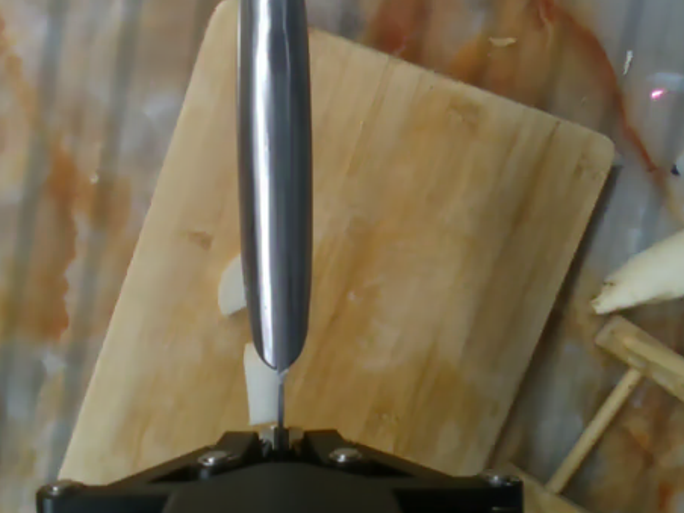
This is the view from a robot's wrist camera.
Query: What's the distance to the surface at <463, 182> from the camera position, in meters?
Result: Approximately 0.388 meters.
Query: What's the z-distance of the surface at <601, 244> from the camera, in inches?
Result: Approximately 16.5 inches.
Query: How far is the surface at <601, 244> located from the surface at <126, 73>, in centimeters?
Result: Approximately 29.3 centimeters.
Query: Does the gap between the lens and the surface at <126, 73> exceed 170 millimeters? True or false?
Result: True.
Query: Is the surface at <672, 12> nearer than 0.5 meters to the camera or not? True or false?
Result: True.
